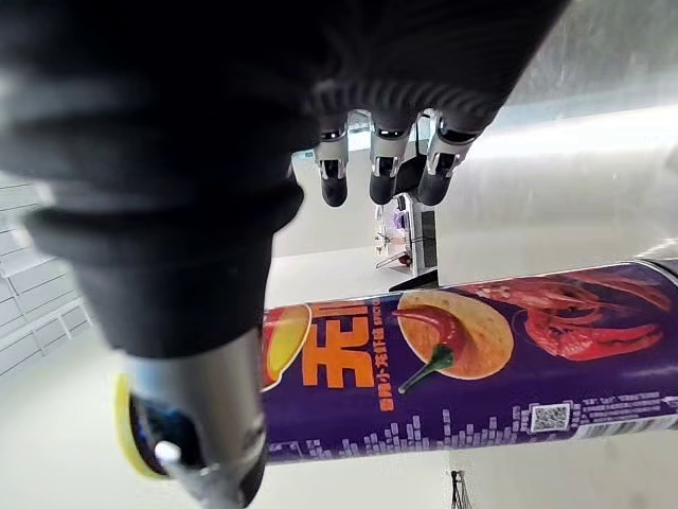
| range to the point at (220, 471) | 6.7 cm |
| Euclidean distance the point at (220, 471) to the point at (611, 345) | 10.7 cm |
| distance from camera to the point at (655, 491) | 16.8 cm |
